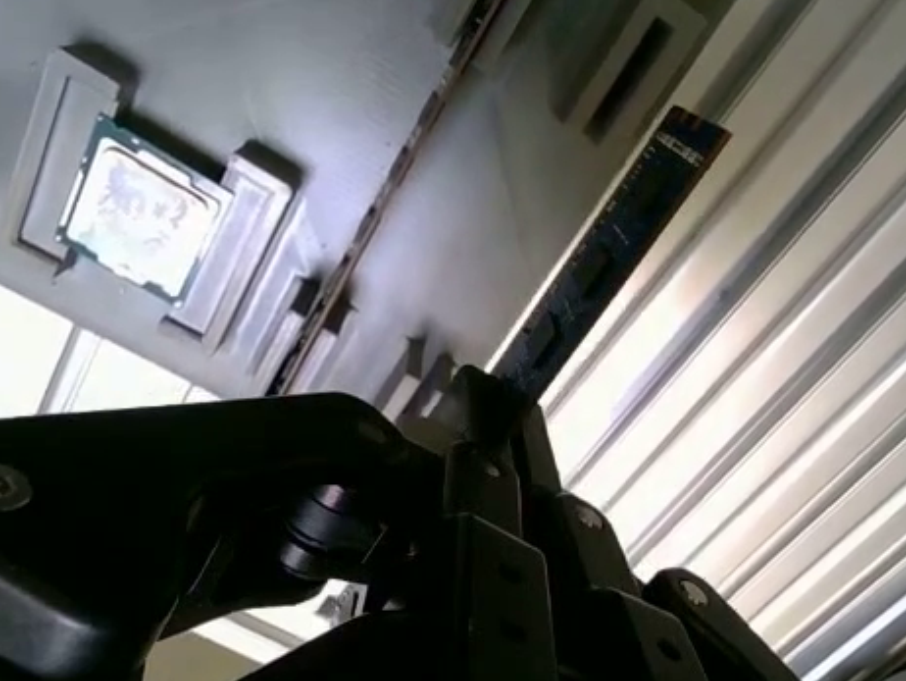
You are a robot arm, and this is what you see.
<question>Measure the ram at x=608, y=260 for me, longest side.
[A] 0.058 m
[B] 0.031 m</question>
<answer>[A]</answer>
<question>Guess how far the holder at x=250, y=226 is from the lens.
[A] 0.209 m
[B] 0.146 m
[C] 0.071 m
[D] 0.102 m</question>
<answer>[A]</answer>
